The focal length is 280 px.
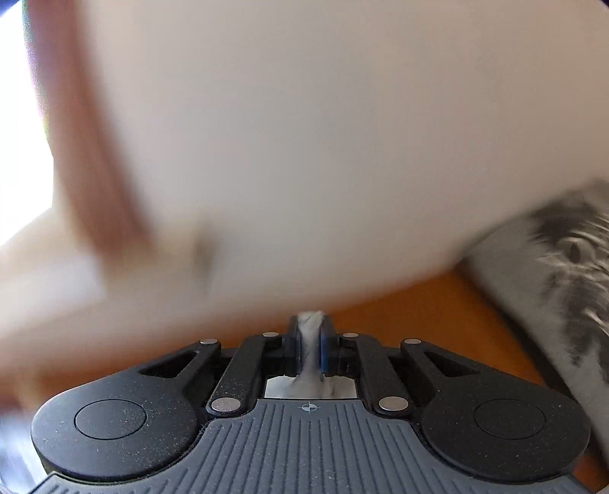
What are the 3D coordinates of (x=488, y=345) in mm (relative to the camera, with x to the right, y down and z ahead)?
(159, 80, 209)

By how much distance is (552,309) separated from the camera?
6.51 inches

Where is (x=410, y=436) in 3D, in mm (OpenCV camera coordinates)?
(20, 36, 45)

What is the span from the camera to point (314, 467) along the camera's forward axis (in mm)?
39

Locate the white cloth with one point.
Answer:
(309, 365)

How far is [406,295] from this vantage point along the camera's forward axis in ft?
0.934

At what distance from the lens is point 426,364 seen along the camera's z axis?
0.072m

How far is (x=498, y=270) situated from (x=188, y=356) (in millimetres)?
257

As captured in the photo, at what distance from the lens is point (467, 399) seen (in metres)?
0.052

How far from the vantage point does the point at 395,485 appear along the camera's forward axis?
1.32 inches

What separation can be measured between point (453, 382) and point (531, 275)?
210mm

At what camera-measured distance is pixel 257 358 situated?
0.078 m

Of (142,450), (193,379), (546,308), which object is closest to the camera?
(142,450)

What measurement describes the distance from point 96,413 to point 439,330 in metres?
0.262

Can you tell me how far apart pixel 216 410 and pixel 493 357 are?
0.237 meters

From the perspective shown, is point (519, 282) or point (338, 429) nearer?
point (338, 429)

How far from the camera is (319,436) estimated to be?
47 mm

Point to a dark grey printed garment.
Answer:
(552, 274)
